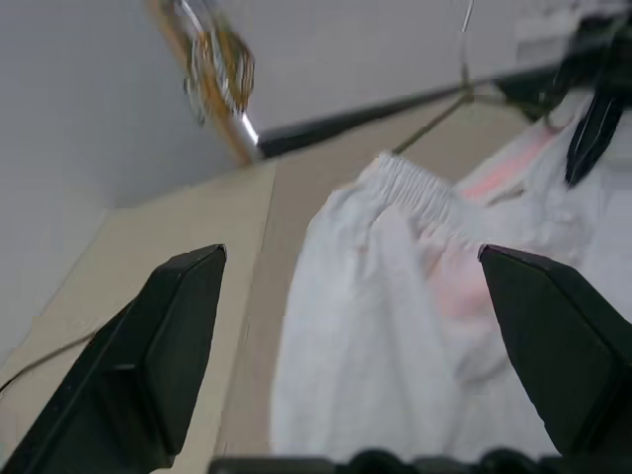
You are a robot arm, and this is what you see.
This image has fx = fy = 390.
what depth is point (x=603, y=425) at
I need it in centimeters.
Estimated at 6.4 centimeters.
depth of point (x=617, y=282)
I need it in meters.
It's 0.293 meters away.
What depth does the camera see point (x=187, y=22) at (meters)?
About 0.667 meters from the camera.
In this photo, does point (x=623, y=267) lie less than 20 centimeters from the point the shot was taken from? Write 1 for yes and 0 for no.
0
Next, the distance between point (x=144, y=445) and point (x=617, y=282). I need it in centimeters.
Somewhere around 34.5 centimeters.
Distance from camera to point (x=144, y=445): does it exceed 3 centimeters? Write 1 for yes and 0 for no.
1
